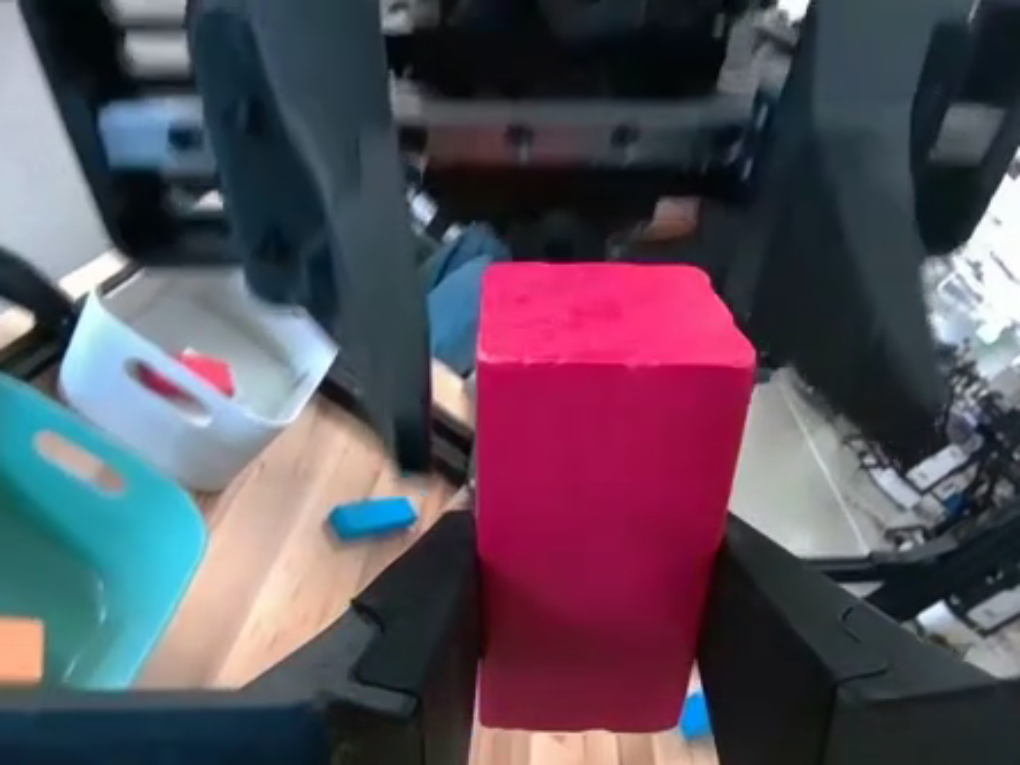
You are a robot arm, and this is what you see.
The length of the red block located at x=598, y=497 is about 6.5 cm.
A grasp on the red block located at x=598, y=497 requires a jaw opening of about 2.9 cm.
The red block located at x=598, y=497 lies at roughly 8.5 cm from the camera.
